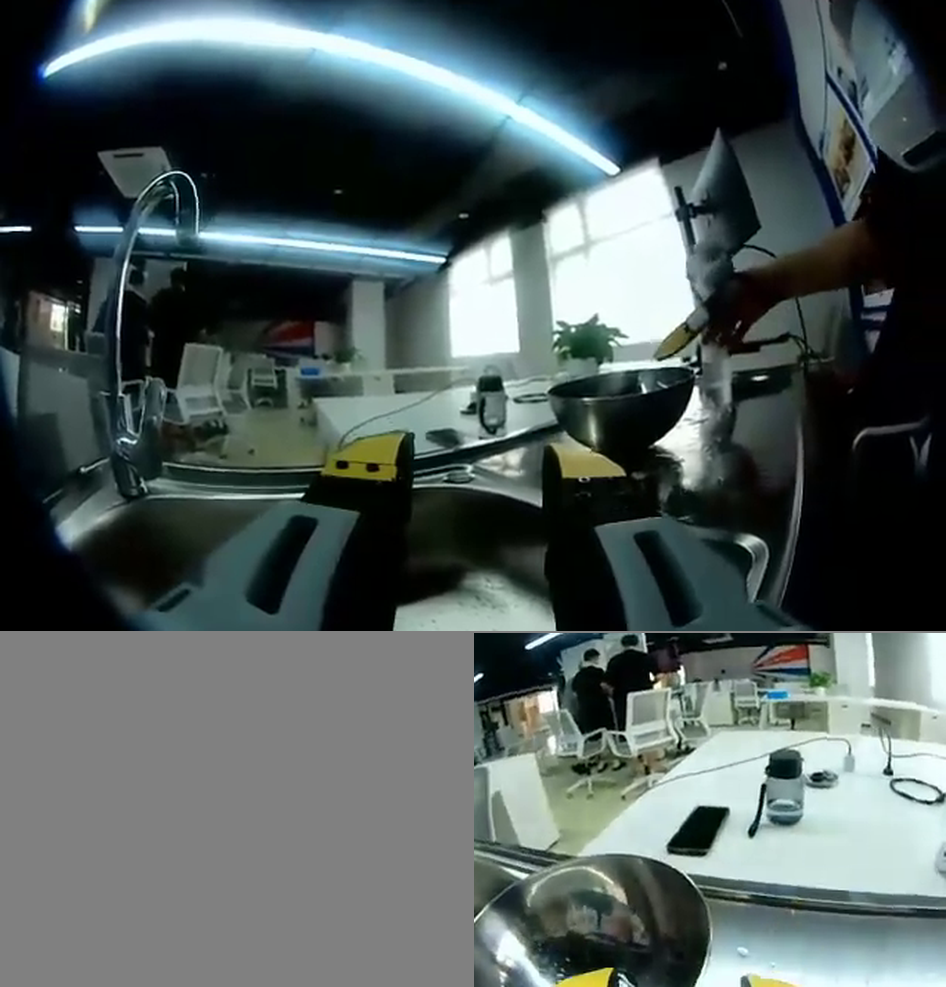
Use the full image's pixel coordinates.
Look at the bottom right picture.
For the log: distance between the white table located at column 837, row 824 and the bowl located at column 576, row 950? No need to be exact.
Just about 472 mm.
Kindly provide the distance between the phone located at column 698, row 830 and the spot at pixel column 595, row 810. No need to be exact.
About 2309 mm, straight-line.
depth from camera for the white table located at column 837, row 824
No need to be exact.
512 mm or so.
hey which is further back, the phone located at column 698, row 830 or the bowl located at column 576, row 950
The phone.
Along the viewing direction, how far away is the bottle located at column 784, row 786? No need to be exact.
The bottle located at column 784, row 786 sits about 495 mm away.
Between the spot at pixel column 554, row 643 and the steel worktop located at column 893, row 963, what's the distance? No need to be exact.
I get 5431 mm.
What's the distance from my viewpoint to the steel worktop located at column 893, row 963? No need to be exact.
196 mm from the camera.
